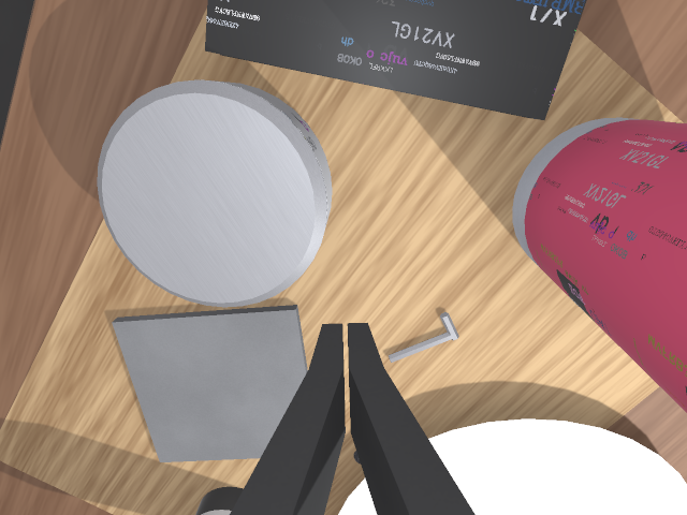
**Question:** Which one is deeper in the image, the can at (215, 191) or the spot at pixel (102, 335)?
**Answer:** the spot at pixel (102, 335)

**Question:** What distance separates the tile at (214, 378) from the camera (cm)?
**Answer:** about 21.5 cm

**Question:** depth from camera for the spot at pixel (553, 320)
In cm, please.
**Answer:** about 20.1 cm

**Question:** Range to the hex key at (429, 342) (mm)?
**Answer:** about 204 mm

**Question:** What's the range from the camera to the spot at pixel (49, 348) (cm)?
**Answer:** about 21.9 cm

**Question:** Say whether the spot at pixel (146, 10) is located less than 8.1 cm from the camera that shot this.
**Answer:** no

